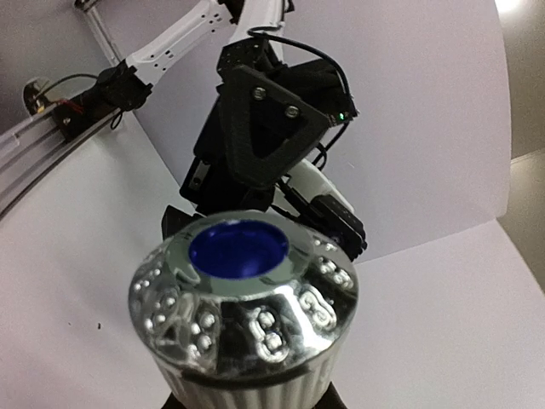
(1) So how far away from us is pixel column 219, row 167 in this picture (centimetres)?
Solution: 20.9 centimetres.
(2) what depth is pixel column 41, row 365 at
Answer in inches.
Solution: 11.0 inches.
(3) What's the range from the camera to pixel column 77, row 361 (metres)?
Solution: 0.338 metres.
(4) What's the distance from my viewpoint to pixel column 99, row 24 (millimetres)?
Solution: 557 millimetres.
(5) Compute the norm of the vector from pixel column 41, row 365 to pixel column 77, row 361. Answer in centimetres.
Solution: 6.5 centimetres.
